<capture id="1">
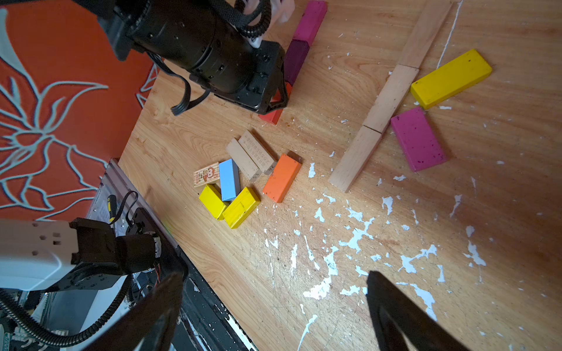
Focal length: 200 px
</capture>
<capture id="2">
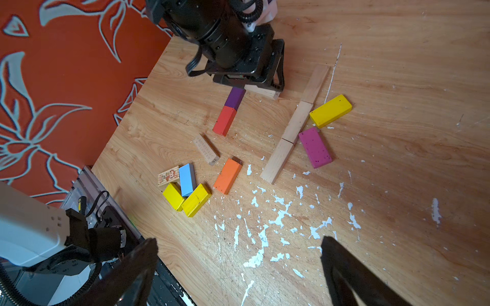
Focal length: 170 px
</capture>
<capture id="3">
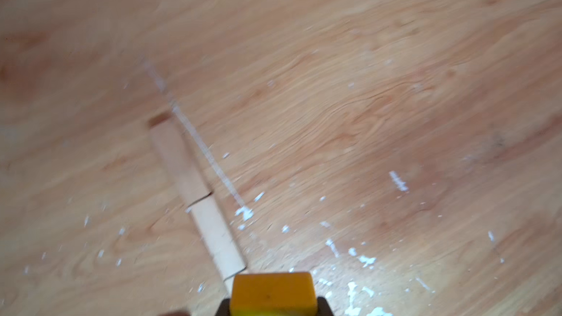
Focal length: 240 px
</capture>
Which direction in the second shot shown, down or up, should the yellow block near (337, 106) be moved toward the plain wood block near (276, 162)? down
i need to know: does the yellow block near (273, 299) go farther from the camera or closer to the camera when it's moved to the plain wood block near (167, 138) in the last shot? farther
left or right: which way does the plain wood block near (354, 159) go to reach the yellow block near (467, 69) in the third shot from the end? right
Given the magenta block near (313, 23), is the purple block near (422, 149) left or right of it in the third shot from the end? right
